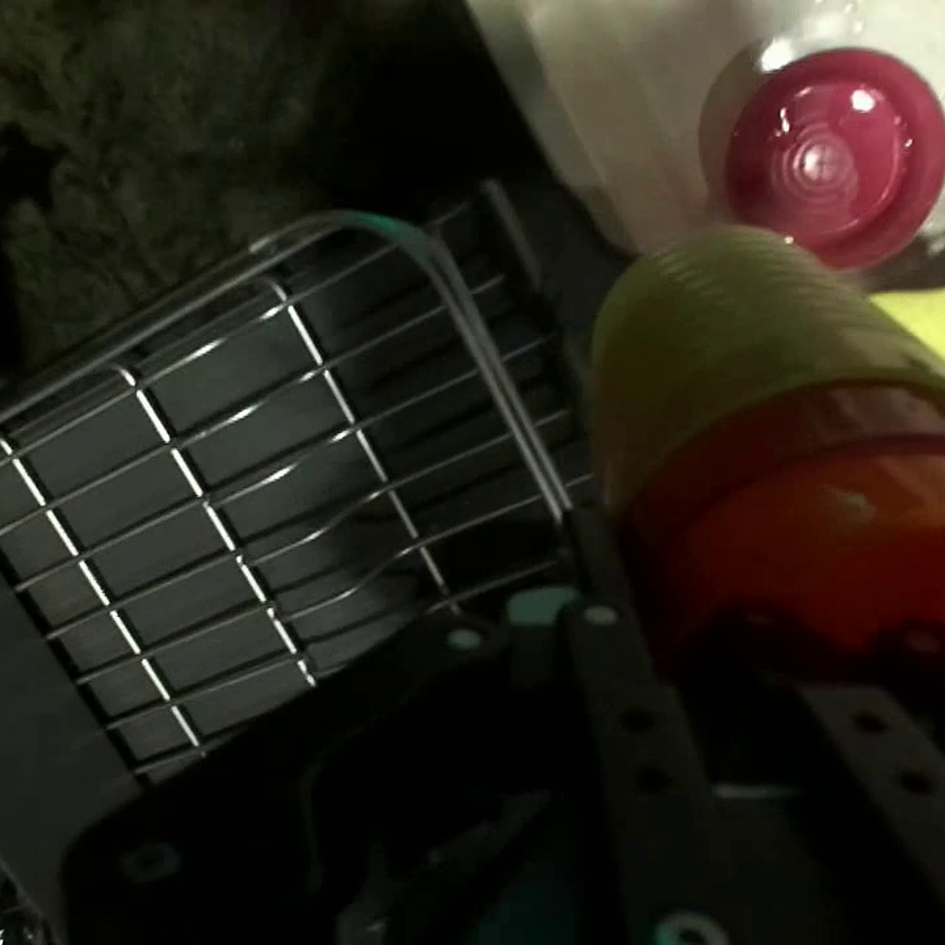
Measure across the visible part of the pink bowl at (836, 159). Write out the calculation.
Physical size ~ 12.3 cm
Opposite edges: (747, 103), (935, 200)
Size in the image = sqrt((935 - 747)**2 + (200 - 103)**2) = 212 px
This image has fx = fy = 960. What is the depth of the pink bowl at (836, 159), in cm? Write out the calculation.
Distance from the camera = focal length * physical size / size in the image = 960 * 12.3 / 212 = 55.7 cm
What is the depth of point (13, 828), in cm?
45.6
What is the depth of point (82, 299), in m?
0.504
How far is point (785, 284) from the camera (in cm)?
18.6
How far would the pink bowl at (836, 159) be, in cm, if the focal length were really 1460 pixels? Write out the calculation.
Distance from the camera = focal length * physical size / size in the image = 1460 * 12.3 / 212 = 84.7 cm
